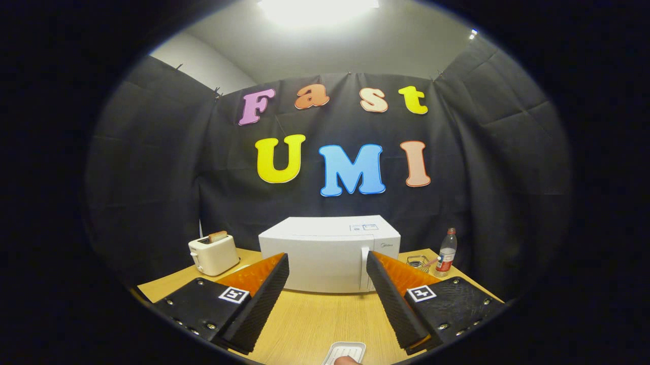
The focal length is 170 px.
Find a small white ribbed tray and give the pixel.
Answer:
[347, 351]

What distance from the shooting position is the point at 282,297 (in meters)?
0.402

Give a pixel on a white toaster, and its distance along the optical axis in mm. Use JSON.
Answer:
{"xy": [214, 253], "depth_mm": 482}

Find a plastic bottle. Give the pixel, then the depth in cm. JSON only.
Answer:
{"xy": [447, 252], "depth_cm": 40.0}

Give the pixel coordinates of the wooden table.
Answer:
(315, 319)

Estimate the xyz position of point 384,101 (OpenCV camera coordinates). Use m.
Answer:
(0.338, -0.626, 0.854)

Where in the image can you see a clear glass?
(418, 262)

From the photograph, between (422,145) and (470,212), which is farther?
(422,145)

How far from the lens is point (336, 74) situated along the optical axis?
0.911 m

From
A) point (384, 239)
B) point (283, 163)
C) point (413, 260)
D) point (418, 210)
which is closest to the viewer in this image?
point (384, 239)

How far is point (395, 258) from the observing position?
382 mm

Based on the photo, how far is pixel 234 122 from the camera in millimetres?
928

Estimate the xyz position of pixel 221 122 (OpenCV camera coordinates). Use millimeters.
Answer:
(-783, -554, 922)

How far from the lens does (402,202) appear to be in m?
0.797

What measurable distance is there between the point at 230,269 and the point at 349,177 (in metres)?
0.770

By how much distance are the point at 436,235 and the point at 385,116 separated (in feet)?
2.710

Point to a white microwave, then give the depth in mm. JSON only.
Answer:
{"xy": [327, 256], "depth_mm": 399}

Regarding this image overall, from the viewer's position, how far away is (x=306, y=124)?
2.945 ft

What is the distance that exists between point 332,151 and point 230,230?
0.817 m

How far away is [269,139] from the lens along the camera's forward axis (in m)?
0.907

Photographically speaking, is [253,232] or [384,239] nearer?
[384,239]

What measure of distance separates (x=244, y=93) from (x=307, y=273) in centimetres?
136.9

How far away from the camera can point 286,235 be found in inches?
16.69
